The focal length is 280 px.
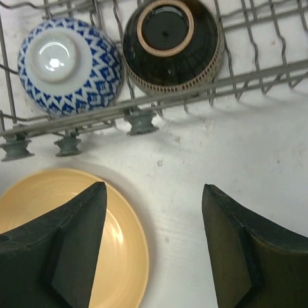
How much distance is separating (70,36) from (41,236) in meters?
0.25

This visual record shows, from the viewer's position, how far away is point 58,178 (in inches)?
12.80

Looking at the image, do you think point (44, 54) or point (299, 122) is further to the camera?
point (299, 122)

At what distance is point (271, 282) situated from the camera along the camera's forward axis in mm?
60

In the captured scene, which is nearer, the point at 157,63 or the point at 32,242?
the point at 32,242

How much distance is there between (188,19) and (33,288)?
0.25 metres

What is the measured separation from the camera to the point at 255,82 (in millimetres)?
307

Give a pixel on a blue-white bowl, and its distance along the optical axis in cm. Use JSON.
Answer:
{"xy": [67, 65], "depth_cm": 27.2}

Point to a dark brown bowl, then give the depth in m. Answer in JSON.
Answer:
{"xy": [171, 41], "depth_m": 0.254}

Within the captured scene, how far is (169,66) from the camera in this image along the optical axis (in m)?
0.26

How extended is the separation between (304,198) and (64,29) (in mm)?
306

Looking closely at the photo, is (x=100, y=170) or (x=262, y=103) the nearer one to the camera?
(x=262, y=103)

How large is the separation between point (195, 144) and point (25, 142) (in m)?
0.18

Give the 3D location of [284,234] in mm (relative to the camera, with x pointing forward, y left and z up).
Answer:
(79, -37, -23)

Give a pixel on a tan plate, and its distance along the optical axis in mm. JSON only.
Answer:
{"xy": [123, 251], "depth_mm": 317}

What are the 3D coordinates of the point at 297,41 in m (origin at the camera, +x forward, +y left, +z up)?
(0.302, -0.158, 0.124)

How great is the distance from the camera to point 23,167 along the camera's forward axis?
1.143ft

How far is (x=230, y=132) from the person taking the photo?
31.0 centimetres

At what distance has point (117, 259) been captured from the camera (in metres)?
0.32

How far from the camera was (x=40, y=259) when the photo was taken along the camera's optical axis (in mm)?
66
